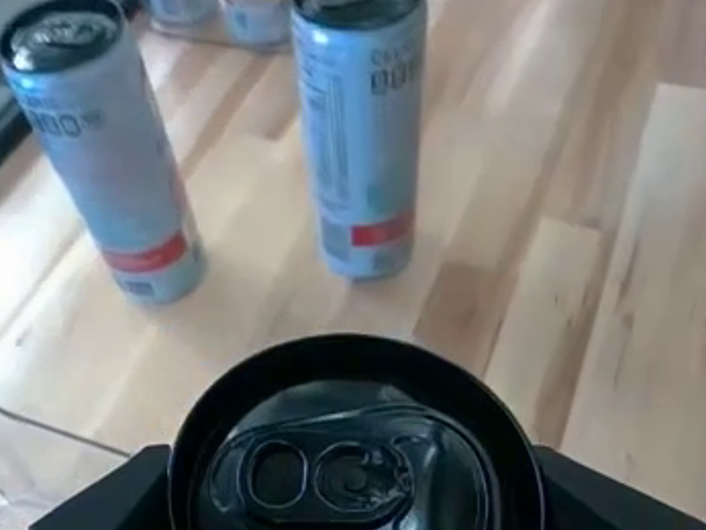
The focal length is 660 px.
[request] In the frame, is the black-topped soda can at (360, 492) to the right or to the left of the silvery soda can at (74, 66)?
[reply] Right
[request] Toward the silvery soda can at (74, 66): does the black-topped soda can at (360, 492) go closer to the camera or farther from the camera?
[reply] Farther
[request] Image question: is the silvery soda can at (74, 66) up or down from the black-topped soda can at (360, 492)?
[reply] Up
